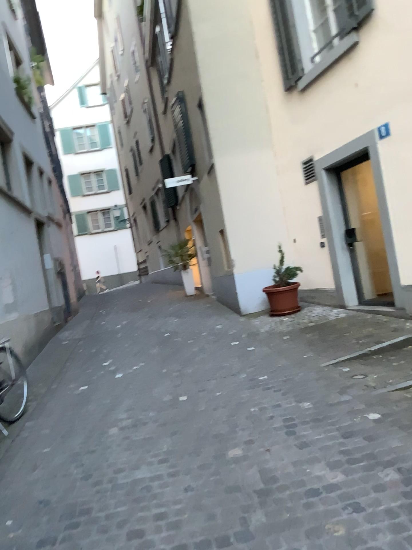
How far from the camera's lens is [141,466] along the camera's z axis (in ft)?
9.59

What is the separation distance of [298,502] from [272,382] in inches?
72.7

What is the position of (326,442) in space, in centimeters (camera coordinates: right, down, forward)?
(77, 110, 289)

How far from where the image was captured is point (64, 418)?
12.9 feet

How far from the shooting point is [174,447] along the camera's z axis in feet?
10.3

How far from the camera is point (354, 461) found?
103 inches

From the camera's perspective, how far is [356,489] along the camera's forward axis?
2354mm

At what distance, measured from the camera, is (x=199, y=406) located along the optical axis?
3.83m

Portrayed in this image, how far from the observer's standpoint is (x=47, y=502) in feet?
8.67

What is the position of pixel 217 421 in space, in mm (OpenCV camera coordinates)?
(89, 1153, 3469)

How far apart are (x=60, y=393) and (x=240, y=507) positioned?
2.85 m

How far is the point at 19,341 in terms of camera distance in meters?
4.99

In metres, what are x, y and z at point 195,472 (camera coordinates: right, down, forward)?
(-0.06, 1.23, 2.76)

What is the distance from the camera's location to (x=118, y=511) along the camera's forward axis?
2459 mm
